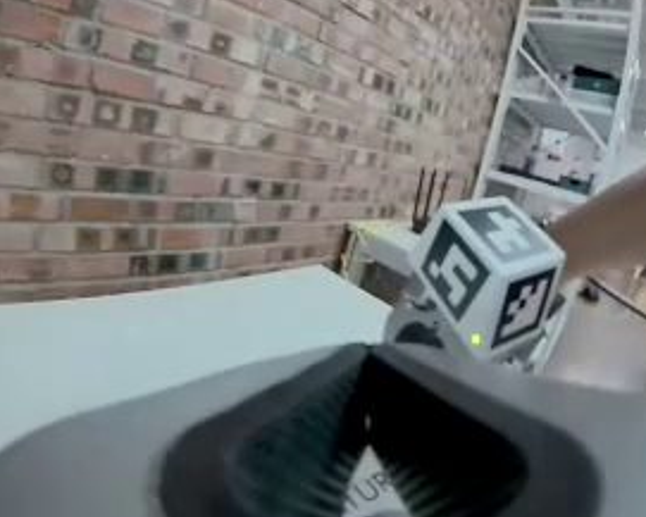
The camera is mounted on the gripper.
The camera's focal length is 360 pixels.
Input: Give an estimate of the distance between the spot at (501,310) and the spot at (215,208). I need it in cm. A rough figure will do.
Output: ~69 cm.
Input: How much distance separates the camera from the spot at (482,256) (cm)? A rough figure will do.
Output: ~20 cm.
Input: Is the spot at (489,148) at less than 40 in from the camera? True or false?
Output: False.
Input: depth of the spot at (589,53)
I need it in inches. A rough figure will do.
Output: ~57 in.
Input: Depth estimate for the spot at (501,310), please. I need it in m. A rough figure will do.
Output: ~0.20 m.
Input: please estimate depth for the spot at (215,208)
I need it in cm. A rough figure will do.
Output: ~79 cm.
